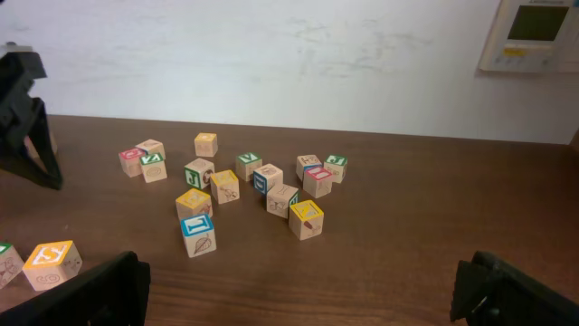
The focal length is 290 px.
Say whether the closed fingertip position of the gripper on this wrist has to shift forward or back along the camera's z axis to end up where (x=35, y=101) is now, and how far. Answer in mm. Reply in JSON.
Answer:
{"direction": "forward", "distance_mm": 139}

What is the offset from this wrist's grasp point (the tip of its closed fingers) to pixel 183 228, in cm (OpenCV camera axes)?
(-10.8, 3.4, 21.0)

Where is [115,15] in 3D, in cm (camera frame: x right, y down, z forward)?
(-31.6, -26.9, 53.5)

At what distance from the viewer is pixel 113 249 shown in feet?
1.041

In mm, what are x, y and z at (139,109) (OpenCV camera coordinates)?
(-314, -113, 623)

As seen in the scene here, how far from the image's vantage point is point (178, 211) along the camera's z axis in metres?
0.350

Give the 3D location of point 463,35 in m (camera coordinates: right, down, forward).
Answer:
(0.316, -0.226, 0.520)

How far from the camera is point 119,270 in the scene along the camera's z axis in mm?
78

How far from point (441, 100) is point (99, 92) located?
699 millimetres

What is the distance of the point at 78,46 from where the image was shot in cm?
56.5

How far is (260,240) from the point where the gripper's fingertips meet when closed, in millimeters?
250

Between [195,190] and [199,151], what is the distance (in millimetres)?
151

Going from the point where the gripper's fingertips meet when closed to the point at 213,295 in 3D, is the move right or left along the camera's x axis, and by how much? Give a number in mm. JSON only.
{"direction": "left", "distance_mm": 69}

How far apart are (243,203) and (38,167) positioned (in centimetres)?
22.1

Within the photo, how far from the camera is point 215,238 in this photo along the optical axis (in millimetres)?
338

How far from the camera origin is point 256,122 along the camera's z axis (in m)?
0.625

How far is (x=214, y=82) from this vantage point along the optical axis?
58.7cm

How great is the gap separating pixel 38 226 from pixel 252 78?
407 mm

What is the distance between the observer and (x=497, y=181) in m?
0.471

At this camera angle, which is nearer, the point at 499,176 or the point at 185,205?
the point at 185,205

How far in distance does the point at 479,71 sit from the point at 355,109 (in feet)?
0.779

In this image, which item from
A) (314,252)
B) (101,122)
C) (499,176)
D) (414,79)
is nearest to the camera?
(314,252)

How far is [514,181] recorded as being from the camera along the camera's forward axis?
0.473 m

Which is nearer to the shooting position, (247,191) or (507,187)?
(247,191)

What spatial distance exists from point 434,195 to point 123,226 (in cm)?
42.1

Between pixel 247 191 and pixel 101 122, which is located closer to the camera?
pixel 247 191

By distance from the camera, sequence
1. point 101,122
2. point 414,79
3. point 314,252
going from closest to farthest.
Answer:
point 314,252 < point 414,79 < point 101,122
